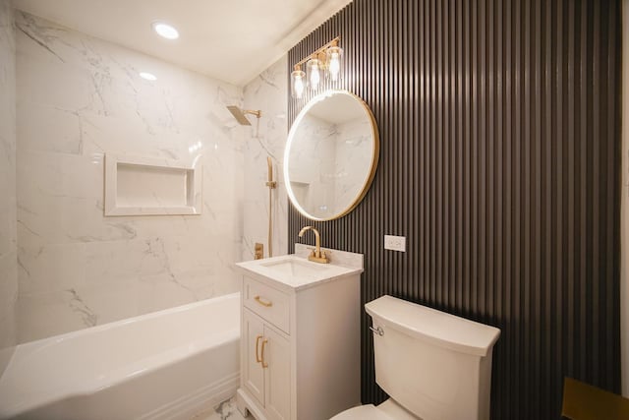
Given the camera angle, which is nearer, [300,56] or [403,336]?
[403,336]

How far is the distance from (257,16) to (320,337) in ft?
6.88

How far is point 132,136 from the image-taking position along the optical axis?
2.03 m

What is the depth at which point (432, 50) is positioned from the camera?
118cm

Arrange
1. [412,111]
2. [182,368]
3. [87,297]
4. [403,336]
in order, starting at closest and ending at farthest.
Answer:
[403,336] < [412,111] < [182,368] < [87,297]

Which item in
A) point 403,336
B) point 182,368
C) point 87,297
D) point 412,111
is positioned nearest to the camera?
point 403,336

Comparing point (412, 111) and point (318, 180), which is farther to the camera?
point (318, 180)

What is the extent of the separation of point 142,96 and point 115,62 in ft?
0.94

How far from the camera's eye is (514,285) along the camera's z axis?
3.15 ft

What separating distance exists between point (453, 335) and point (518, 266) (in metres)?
0.38

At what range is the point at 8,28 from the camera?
4.96 ft

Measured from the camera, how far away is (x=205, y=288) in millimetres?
2471

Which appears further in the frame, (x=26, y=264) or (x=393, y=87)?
(x=26, y=264)

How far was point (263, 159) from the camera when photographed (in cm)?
236

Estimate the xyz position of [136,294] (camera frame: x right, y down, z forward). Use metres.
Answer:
(-1.52, 0.72, 2.08)

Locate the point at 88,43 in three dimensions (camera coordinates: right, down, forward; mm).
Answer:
(-1729, -1273, 1865)

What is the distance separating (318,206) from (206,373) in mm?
1342

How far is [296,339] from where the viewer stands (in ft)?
3.79

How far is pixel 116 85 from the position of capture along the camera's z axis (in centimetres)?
197

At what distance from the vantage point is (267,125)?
231 cm

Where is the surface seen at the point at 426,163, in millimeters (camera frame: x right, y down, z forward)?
(550, -228, 1199)

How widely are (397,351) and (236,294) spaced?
202cm

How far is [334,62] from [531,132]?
1.07 meters
